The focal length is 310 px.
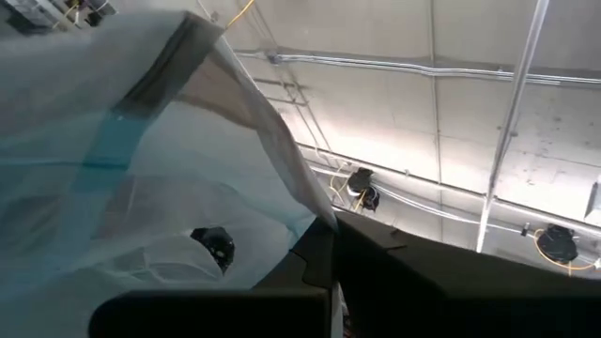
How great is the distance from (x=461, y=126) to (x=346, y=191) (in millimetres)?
2236

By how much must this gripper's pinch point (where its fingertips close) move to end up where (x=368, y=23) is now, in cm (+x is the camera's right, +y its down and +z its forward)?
(47.3, -109.0, 208.6)

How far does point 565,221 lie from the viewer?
2846 mm

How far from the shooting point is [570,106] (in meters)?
2.045

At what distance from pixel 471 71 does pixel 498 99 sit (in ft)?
1.013

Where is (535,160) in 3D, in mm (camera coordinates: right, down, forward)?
(1979, -89, 2547)

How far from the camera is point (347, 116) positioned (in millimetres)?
3275

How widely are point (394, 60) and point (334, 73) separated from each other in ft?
2.059

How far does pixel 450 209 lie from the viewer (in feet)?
12.357

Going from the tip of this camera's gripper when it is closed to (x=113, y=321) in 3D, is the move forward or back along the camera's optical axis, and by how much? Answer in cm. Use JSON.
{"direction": "back", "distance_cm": 7.3}

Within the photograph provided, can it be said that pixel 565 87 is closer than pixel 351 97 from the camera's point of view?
Yes

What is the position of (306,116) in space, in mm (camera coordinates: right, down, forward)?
(56, -652, 3696)

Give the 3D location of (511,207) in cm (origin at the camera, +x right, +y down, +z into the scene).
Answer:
(218.1, 39.0, 313.7)

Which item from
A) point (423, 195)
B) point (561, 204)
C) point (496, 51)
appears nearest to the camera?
point (496, 51)

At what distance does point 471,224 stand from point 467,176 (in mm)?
984

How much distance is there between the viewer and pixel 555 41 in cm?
177.5

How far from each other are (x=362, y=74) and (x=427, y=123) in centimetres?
74.4

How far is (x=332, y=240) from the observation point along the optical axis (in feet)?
0.272

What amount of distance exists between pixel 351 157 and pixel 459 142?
1456 millimetres

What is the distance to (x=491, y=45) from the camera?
1891 millimetres

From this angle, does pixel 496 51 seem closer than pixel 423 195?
Yes

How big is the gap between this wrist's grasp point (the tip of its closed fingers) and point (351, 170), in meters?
4.291

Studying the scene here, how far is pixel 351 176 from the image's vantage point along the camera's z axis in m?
4.319

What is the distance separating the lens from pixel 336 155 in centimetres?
410.8

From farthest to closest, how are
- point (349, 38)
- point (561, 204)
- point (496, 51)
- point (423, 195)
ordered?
point (423, 195), point (561, 204), point (349, 38), point (496, 51)

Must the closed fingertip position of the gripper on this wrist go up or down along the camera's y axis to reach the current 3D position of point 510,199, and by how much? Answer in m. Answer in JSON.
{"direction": "down", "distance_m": 0.280}

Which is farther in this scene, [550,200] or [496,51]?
[550,200]
